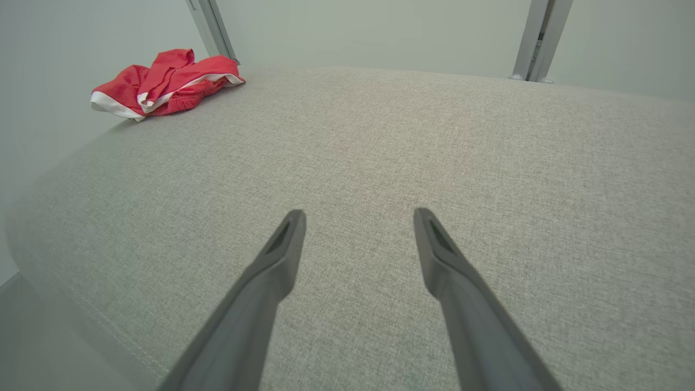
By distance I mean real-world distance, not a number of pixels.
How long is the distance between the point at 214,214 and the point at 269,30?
910mm

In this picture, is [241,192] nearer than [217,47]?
Yes

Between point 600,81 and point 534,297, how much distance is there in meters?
0.73

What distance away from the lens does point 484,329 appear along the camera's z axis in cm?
6.4

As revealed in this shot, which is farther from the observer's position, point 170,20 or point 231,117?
point 170,20

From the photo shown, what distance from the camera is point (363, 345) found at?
6.41 inches

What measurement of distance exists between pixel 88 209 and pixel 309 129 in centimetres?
25.9

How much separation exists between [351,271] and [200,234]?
0.463 ft

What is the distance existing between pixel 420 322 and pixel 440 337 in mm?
13

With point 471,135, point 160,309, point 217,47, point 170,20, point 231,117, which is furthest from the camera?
point 217,47

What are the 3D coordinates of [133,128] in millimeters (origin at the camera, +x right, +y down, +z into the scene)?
(-326, -102, 408)

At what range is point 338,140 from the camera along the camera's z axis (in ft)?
0.96

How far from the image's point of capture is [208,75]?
0.41m

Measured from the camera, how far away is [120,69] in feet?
2.35

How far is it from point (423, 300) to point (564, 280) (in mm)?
88

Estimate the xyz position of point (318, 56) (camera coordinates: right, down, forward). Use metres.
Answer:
(-0.097, -0.467, 0.914)

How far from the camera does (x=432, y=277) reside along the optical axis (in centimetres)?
8.4

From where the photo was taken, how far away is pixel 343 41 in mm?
837

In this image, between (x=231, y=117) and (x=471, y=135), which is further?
(x=231, y=117)

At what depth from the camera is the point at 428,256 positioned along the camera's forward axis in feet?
0.29

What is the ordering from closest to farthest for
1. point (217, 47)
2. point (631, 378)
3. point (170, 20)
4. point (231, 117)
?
point (631, 378)
point (231, 117)
point (170, 20)
point (217, 47)

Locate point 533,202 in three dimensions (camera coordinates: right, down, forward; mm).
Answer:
(142, 5, 205)

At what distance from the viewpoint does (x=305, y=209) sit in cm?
23.4
